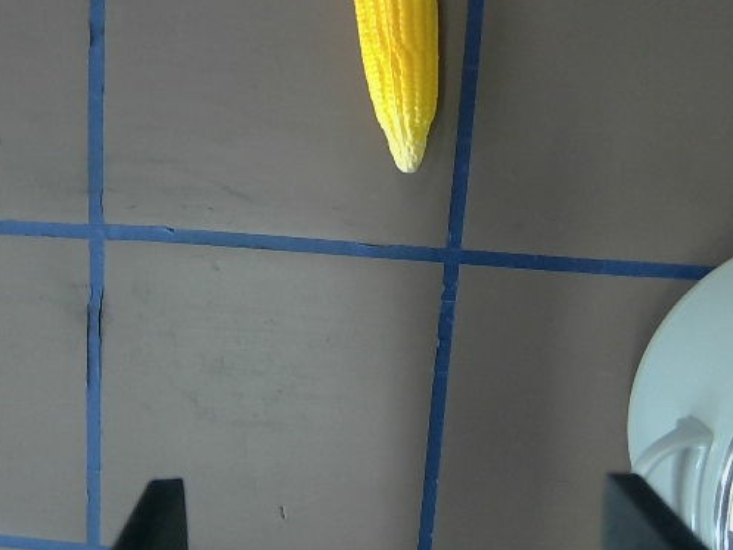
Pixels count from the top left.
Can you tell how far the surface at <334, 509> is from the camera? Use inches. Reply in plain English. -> The camera sees the surface at <334, 509> at a depth of 19.4 inches.
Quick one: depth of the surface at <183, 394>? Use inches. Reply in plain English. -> The camera is separated from the surface at <183, 394> by 18.8 inches.
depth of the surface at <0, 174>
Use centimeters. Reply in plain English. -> The surface at <0, 174> sits 44.7 centimeters from the camera.
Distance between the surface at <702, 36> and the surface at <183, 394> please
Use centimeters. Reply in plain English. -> A straight line from the surface at <702, 36> to the surface at <183, 394> would be 41.1 centimeters long.
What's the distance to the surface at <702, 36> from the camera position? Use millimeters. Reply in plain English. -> From the viewpoint of this photo, the surface at <702, 36> is 423 millimeters away.
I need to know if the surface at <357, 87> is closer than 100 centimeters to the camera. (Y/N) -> Y
